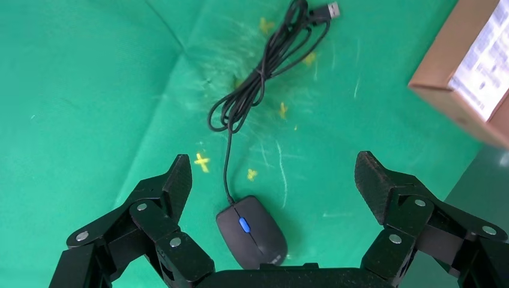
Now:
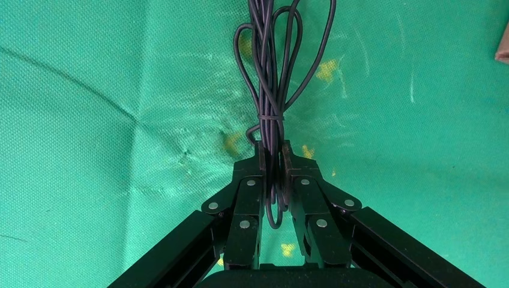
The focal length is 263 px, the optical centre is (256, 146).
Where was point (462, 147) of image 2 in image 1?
[378, 138]
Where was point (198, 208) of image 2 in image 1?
[203, 123]
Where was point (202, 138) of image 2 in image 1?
[221, 75]
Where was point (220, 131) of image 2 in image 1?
[233, 75]
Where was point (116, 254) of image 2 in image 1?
[137, 139]
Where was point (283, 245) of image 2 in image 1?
[249, 169]
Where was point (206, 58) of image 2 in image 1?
[239, 25]
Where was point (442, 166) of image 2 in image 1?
[363, 147]
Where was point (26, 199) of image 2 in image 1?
[93, 78]
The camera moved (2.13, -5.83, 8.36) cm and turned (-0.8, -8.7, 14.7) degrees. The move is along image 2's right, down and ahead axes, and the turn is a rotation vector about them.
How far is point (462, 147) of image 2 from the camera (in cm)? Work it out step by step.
In image 1: (378, 138)
Lens distortion: small
Corrected for the turn = (378, 138) rotated by (0.8, 8.7, -14.7) degrees = (423, 95)
Disparity in y = 95 - 147 = -52 px
Pixels from centre = 95 - 146 = -51 px
Depth = (focal length * move down - pixels from centre * move ahead) / disparity = (263 * (-5.83) - (-51) * 8.36) / (-52) = (-1533.29 - (-426.36)) / (-52) = -1106.93 / (-52) = 21.3 cm
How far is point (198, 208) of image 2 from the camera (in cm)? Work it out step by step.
In image 1: (203, 123)
Lens distortion: small
Corrected for the turn = (203, 123) rotated by (0.8, 8.7, -14.7) degrees = (239, 129)
Disparity in y = 129 - 208 = -79 px
Pixels from centre = 129 - 146 = -17 px
Depth = (focal length * move down - pixels from centre * move ahead) / disparity = (263 * (-5.83) - (-17) * 8.36) / (-79) = (-1533.29 - (-142.12)) / (-79) = -1391.17 / (-79) = 17.6 cm
